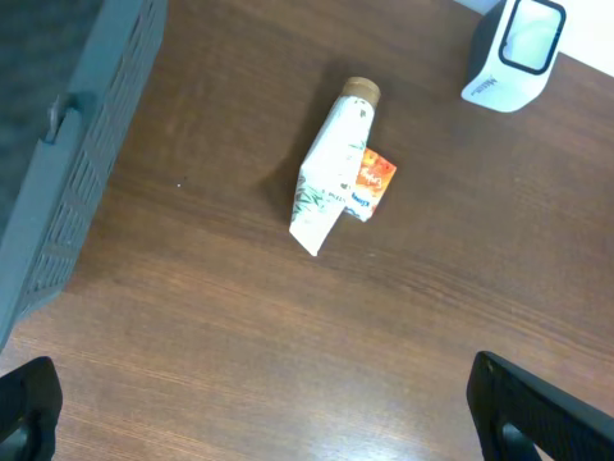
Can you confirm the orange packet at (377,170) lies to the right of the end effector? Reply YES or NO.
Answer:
YES
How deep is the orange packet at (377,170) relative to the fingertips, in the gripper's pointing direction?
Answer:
The orange packet at (377,170) lies ahead of the gripper tips, along the gripper axis, by 0.412m.
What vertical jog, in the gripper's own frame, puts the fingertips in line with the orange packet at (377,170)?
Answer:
The up/down offset of the orange packet at (377,170) from the tool axis, in gripper coordinates, is 0.083m down.
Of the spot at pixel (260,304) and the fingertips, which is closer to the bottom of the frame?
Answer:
The fingertips are closer to the bottom edge than the spot at pixel (260,304).
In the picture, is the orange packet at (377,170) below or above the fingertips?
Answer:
In the picture, the orange packet at (377,170) is above the fingertips.
